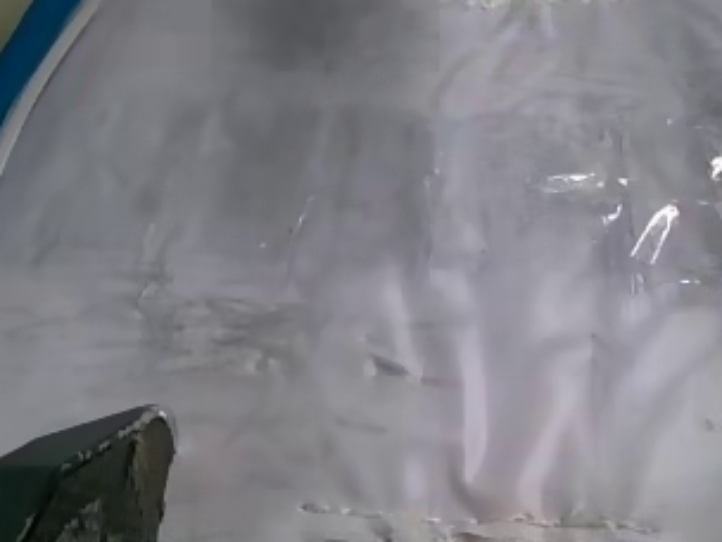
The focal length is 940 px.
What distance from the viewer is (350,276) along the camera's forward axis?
0.380 ft

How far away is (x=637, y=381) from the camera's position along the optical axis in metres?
0.101

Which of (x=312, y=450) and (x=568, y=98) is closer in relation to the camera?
(x=312, y=450)

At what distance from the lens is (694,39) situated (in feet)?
0.497

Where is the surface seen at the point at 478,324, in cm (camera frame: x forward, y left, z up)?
(10.8, -1.4, -0.6)

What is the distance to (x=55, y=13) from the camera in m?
0.174

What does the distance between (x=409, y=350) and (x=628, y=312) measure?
0.026m

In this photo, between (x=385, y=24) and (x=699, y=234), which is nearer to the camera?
(x=699, y=234)

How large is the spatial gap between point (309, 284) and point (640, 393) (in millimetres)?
41

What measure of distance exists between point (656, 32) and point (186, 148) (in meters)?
0.079

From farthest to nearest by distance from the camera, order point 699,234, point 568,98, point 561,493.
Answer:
point 568,98, point 699,234, point 561,493

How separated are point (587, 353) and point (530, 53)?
0.214 feet

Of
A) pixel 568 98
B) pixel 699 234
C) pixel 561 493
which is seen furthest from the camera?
pixel 568 98

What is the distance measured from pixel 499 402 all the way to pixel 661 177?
0.045m

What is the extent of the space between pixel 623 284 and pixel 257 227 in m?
0.047

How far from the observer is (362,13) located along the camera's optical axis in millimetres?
164

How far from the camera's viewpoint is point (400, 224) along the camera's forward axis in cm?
12.2

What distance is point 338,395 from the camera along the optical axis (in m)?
0.102

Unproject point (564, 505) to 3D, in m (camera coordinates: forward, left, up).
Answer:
(0.090, -0.020, -0.023)

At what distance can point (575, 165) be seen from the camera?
0.129 meters

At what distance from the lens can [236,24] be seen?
6.46 inches

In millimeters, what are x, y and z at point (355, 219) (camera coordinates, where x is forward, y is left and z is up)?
(124, 1, 7)

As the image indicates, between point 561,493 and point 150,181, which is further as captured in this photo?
point 150,181
